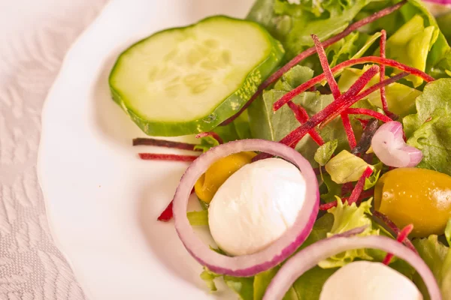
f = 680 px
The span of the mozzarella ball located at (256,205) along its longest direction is 0.027 m.
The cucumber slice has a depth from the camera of 0.207 m.
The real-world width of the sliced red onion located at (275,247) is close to 0.037 m.
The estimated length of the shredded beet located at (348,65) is 0.045 m.
